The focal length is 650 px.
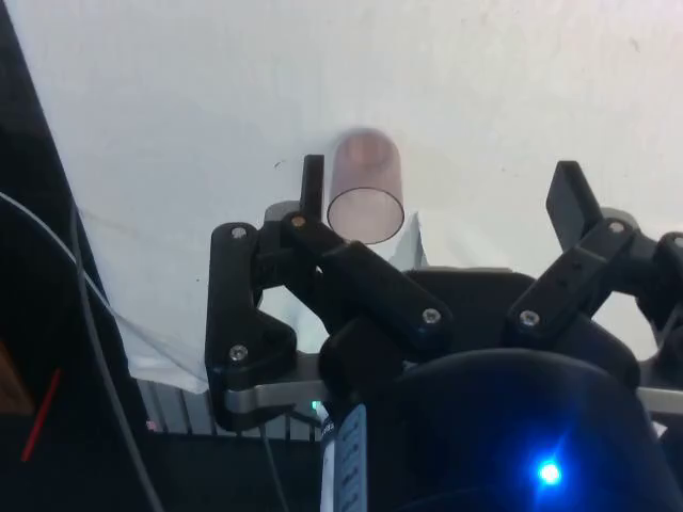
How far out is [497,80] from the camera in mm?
577

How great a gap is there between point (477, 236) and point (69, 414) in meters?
1.08

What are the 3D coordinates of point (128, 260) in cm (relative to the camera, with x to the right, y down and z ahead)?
(-25.7, -0.8, 77.9)

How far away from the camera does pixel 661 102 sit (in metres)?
0.59

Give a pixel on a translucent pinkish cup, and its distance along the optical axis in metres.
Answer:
[365,187], 0.564 metres

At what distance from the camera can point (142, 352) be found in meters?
0.92

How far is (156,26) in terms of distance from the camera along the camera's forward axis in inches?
21.93

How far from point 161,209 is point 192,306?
0.556 ft

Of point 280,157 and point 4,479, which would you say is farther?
point 4,479

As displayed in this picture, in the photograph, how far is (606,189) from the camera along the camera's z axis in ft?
2.17

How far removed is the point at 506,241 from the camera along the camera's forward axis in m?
0.72

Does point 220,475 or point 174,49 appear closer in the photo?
point 174,49

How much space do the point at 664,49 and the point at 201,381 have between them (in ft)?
2.39

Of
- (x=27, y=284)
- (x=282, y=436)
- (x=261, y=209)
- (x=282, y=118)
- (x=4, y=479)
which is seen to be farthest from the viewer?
(x=27, y=284)

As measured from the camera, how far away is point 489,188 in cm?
66.7

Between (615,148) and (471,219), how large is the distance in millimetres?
156

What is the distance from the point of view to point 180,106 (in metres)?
0.61

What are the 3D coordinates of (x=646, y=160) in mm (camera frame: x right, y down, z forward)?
(293, -103, 633)
